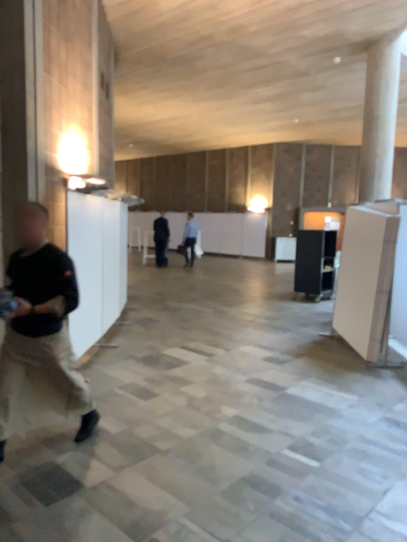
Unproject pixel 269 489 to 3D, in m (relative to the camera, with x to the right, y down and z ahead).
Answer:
(0.41, 1.40, 2.84)

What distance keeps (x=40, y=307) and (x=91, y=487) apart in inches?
46.3

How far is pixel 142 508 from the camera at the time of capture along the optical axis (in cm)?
263

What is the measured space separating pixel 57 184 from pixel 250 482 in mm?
3454

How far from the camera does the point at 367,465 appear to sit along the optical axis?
312cm

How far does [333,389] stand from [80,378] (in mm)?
2482

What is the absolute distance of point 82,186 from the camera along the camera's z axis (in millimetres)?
4809

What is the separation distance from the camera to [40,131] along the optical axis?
433 cm

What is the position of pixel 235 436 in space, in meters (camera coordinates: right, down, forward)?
(0.24, 1.30, 3.50)

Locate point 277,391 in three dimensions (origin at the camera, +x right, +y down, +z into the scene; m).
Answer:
(0.72, 1.20, 4.39)

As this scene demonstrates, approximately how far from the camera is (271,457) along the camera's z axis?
10.5 ft

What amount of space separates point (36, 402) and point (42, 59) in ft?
10.3

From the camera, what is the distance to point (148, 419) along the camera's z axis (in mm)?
3744

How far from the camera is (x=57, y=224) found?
4.79 meters

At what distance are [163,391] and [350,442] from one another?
1757mm

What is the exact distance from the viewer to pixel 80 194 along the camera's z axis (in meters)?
4.97

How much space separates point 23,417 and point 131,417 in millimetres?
1002

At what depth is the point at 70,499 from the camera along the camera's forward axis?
8.79 ft
